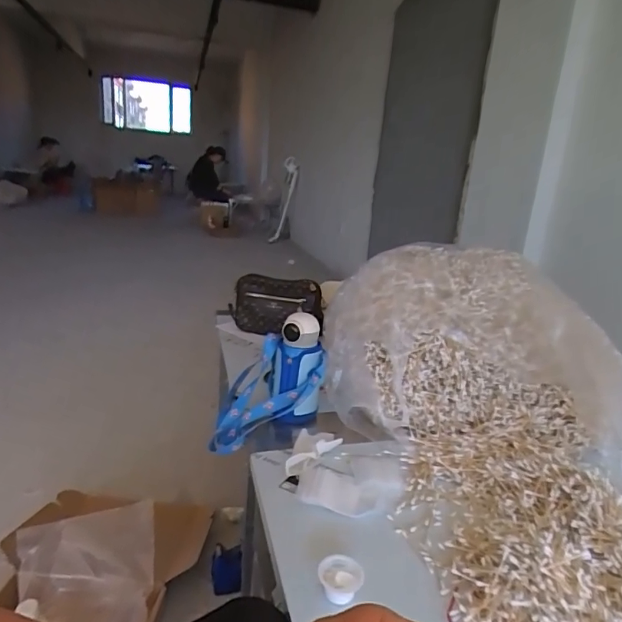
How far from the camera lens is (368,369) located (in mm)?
893

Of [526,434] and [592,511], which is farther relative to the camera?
[526,434]

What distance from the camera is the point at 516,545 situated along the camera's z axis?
1.873ft

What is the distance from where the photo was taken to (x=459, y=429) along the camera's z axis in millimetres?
881

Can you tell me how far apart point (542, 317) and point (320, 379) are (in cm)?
45.5

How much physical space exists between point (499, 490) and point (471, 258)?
46.1cm

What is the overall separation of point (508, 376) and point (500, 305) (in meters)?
0.140

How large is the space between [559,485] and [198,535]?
937 mm

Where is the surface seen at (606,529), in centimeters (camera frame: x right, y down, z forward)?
(40.3, 29.7, 63.0)

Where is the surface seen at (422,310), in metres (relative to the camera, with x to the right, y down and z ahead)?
(0.219, -0.001, 0.912)

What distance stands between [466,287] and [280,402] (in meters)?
0.432

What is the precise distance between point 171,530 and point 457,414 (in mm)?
859

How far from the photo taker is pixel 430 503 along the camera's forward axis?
707 mm

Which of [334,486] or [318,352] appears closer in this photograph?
[334,486]

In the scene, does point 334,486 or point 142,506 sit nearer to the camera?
point 334,486

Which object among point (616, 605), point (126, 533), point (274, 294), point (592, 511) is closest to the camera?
point (616, 605)

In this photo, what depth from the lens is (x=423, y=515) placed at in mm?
681

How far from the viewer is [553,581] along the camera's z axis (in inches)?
20.70

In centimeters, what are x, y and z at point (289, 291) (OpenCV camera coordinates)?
(-6.1, -5.6, 131.8)

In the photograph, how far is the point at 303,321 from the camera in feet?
2.897

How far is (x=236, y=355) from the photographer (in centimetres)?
126.9

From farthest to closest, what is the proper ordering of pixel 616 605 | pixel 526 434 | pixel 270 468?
pixel 526 434 > pixel 270 468 > pixel 616 605

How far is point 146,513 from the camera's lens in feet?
3.482
